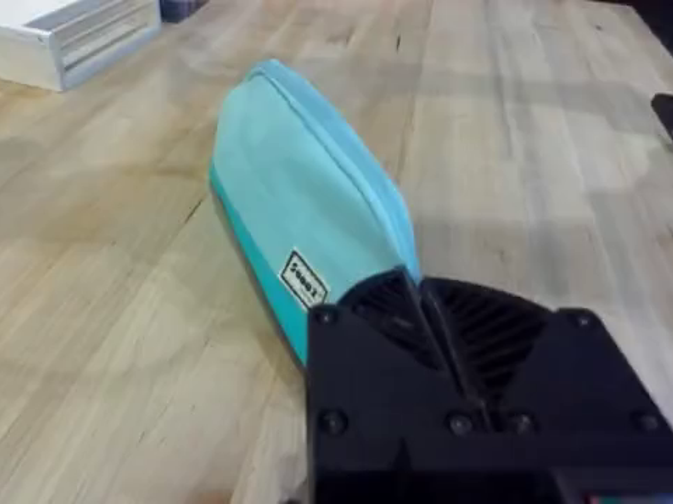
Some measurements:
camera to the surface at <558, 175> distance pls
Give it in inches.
Depth: 19.2 in.
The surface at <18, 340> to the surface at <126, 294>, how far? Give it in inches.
Estimated: 2.4 in.
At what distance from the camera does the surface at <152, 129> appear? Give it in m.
The camera is 0.463 m from the surface at <152, 129>.
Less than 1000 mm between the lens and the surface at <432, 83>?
Yes
